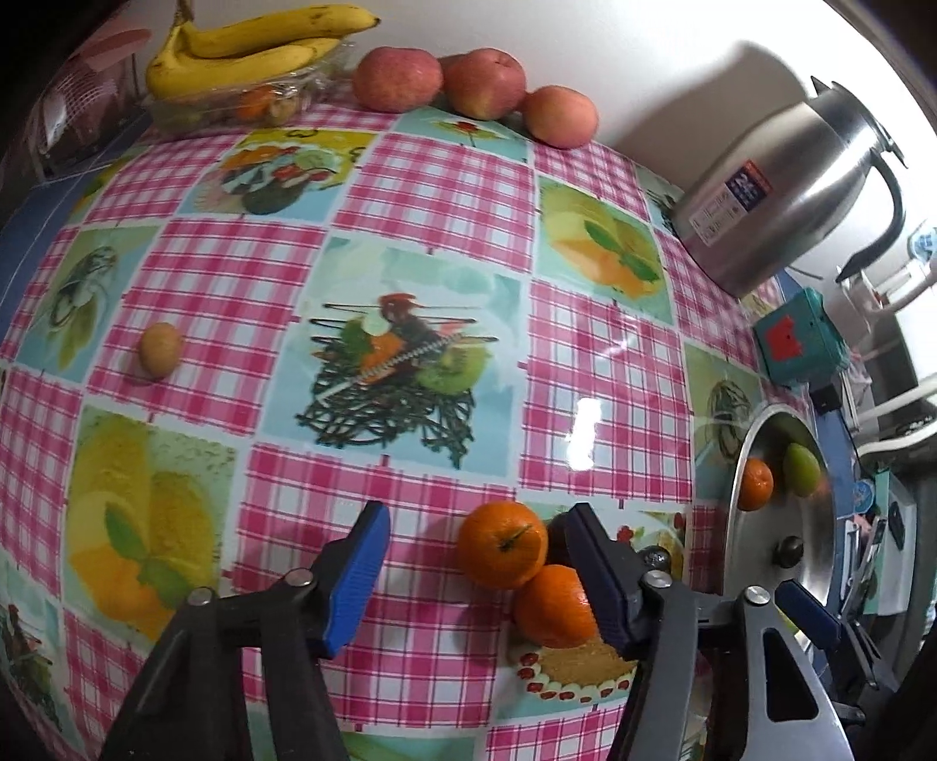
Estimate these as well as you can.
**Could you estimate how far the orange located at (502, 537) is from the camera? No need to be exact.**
13 centimeters.

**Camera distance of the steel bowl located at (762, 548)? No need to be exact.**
21 centimeters.

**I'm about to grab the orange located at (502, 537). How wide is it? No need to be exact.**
4 centimeters.

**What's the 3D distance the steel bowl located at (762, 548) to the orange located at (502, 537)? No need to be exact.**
24 centimeters.

